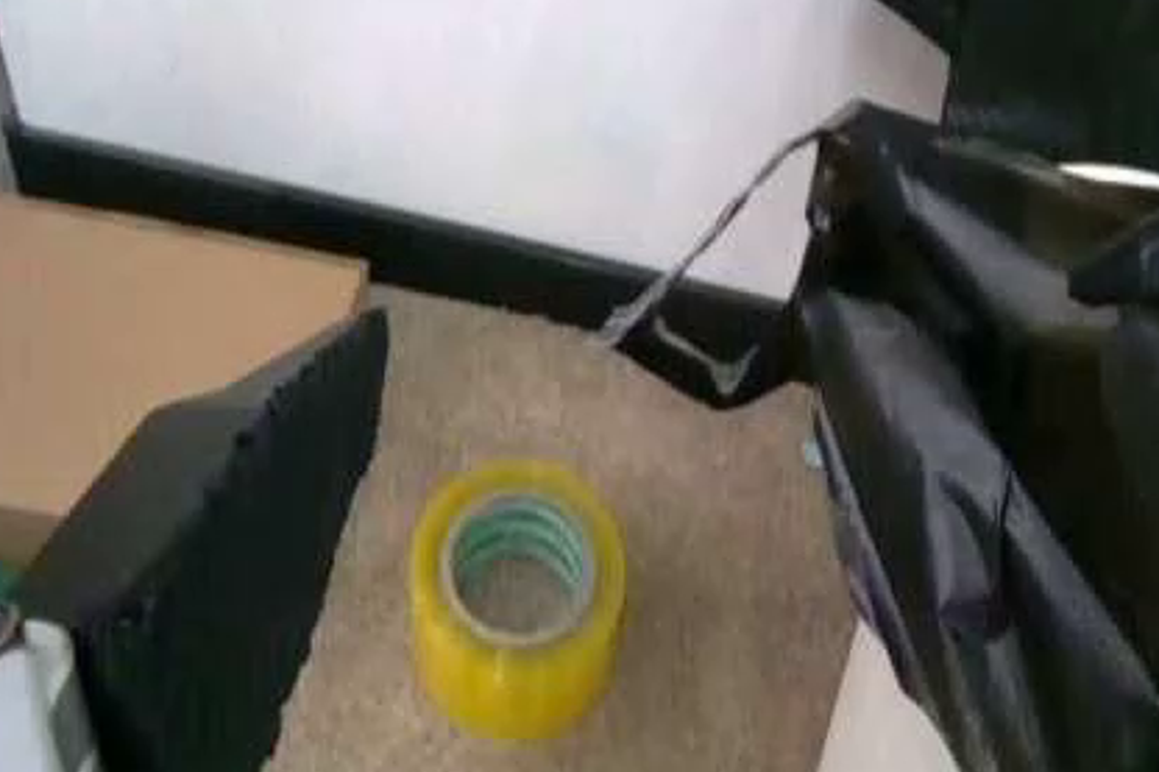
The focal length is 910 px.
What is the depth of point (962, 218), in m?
0.28
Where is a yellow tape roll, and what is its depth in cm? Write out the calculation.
Position in the image: (508, 684)
Endpoints: (410, 599), (622, 599)
Apparent size = 622 − 410 = 212 px
Physical size ≈ 11.4 cm
Depth = focal length × physical size / apparent size = 910 × 11.4 / 212 = 48.9 cm
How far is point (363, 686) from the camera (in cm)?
48.9
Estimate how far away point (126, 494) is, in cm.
8.6
